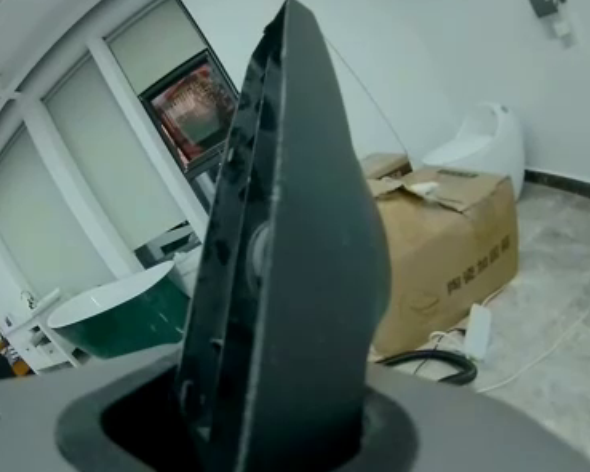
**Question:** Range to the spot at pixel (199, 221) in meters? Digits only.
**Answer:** 1.81

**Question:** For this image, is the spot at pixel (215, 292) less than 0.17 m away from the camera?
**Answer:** Yes

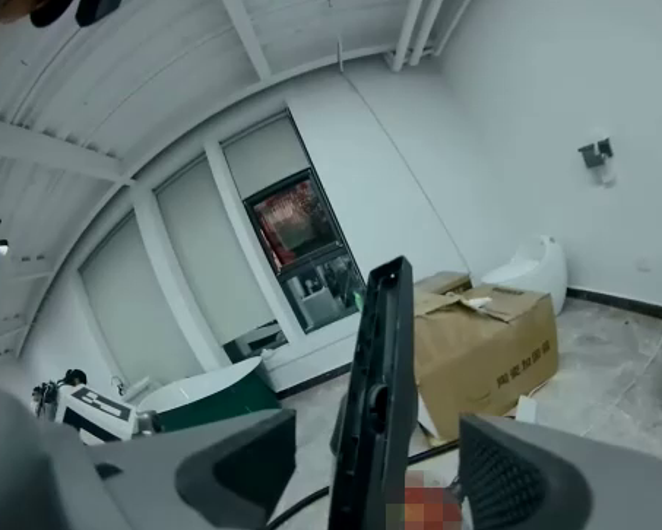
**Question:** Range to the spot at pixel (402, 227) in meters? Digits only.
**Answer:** 1.81

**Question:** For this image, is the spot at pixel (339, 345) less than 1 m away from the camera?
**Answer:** No

